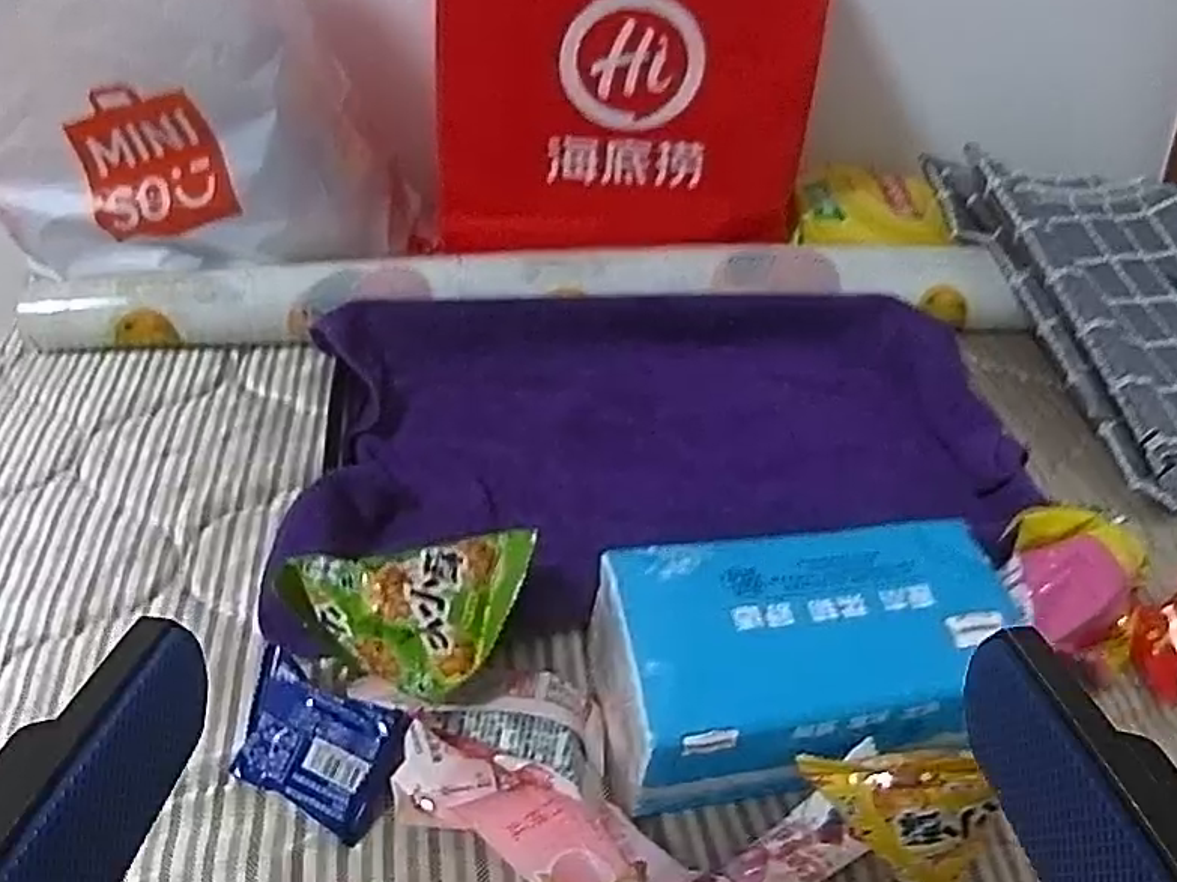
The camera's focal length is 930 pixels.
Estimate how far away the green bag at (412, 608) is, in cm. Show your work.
Actual span ≈ 5.3 cm
Endpoints: (405, 551), (425, 703)
Apparent span = √((425 − 405)² + (703 − 551)²) = 153 px
Depth = focal length × actual span / apparent span = 930 × 5.3 / 153 = 32.2 cm
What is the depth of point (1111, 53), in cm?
68.6
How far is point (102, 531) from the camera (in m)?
0.391
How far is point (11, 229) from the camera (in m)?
0.485
